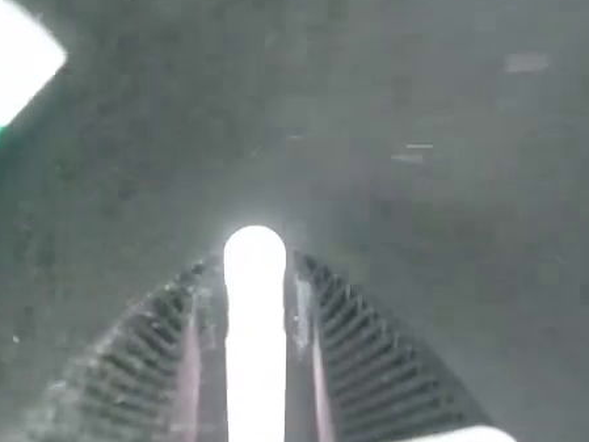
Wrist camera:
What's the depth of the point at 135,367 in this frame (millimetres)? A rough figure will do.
Roughly 98 mm from the viewpoint.
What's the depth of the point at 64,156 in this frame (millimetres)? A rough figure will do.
Roughly 166 mm from the viewpoint.
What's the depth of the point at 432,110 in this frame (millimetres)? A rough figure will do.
Roughly 171 mm from the viewpoint.
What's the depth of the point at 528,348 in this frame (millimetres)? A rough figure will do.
Roughly 193 mm from the viewpoint.
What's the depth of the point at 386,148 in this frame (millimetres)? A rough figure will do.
Roughly 173 mm from the viewpoint.
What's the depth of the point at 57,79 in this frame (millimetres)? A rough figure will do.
Roughly 160 mm from the viewpoint.
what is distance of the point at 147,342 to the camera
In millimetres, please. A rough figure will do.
Depth: 104 mm.
